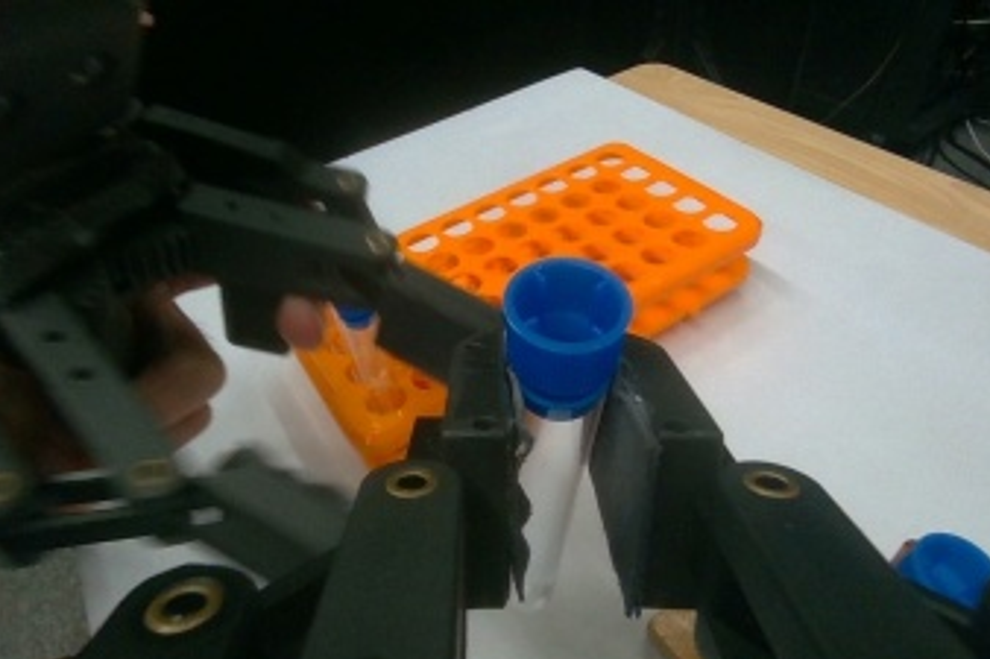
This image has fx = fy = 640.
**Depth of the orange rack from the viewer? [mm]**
359

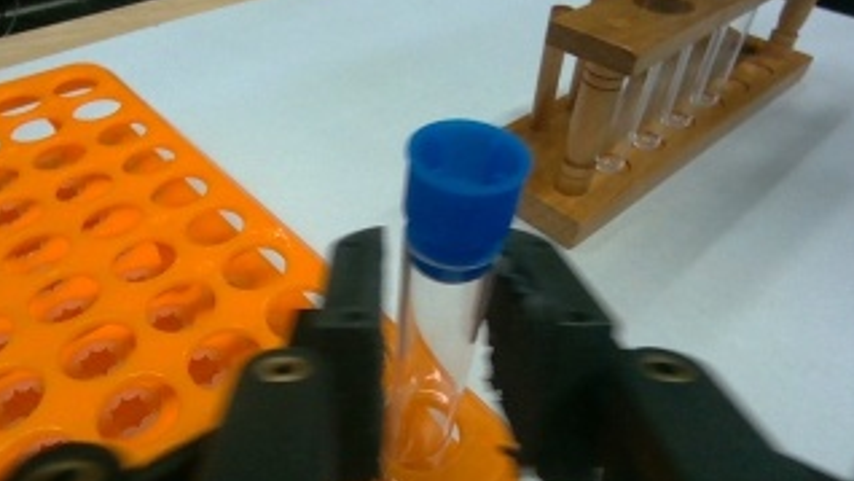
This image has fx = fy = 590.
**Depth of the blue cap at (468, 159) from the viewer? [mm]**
78

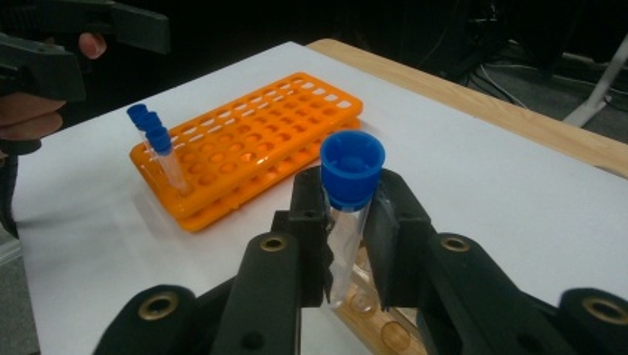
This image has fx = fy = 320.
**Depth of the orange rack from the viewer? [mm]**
339

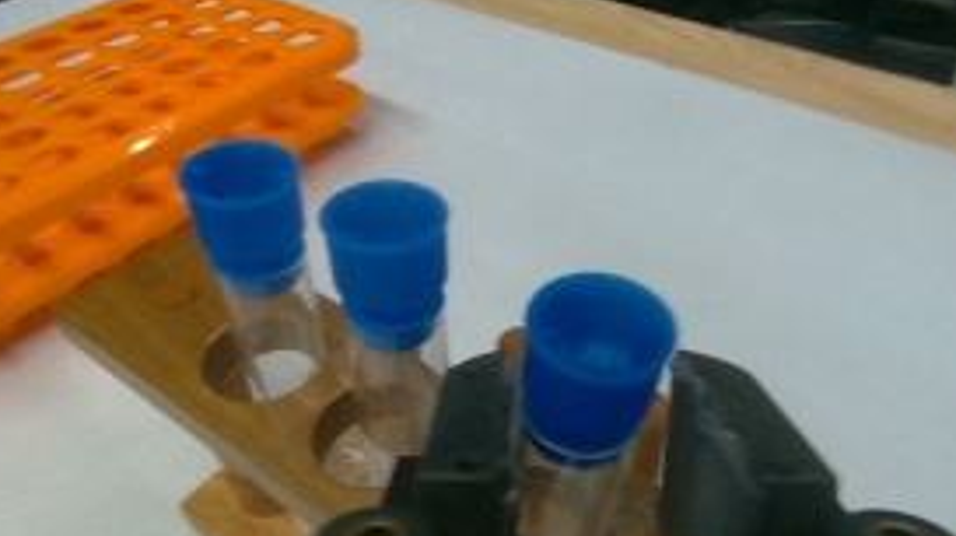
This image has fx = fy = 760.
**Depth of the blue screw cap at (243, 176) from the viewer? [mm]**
110

